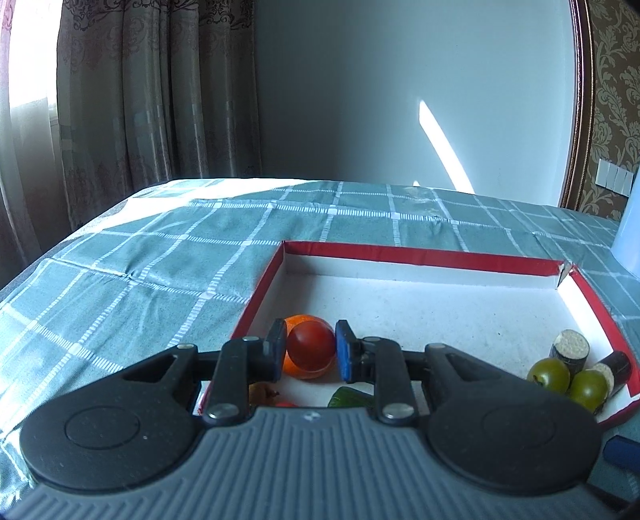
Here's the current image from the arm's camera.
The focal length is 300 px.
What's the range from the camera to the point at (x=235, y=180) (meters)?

0.581 m

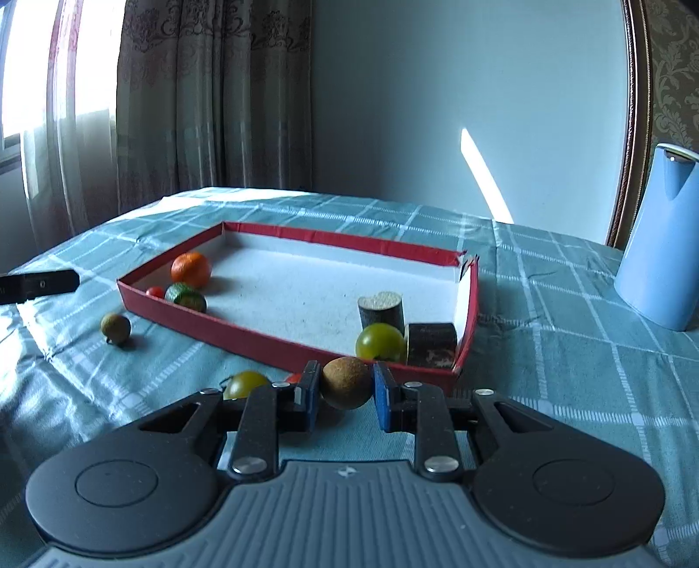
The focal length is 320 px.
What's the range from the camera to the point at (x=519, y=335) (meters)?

0.261 m

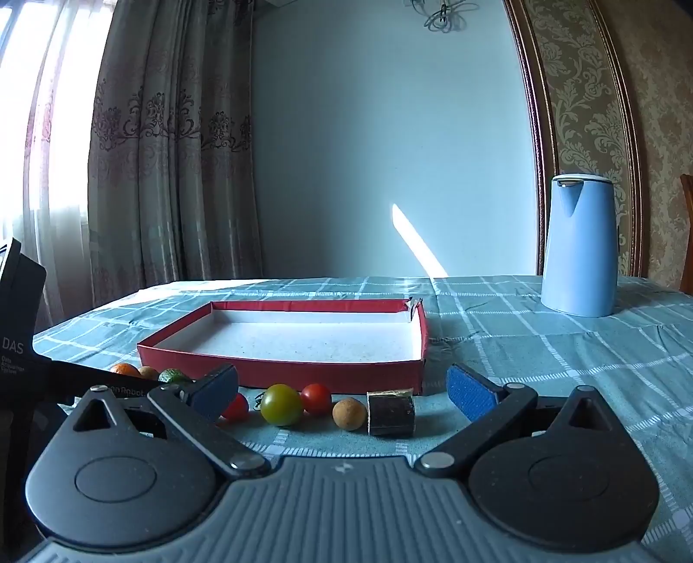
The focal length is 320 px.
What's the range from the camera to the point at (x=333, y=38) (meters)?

1.150 m

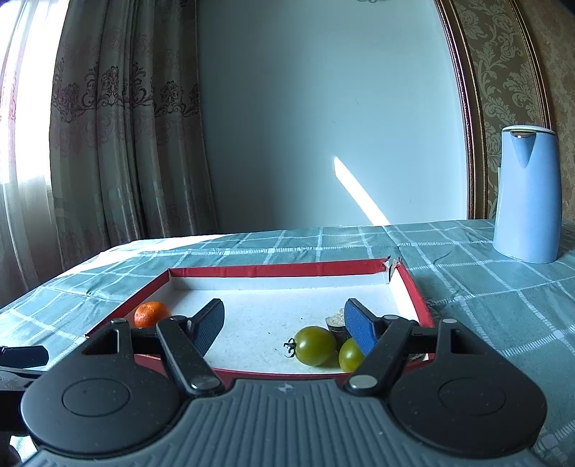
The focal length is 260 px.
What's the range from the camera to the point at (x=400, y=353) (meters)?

0.068 m

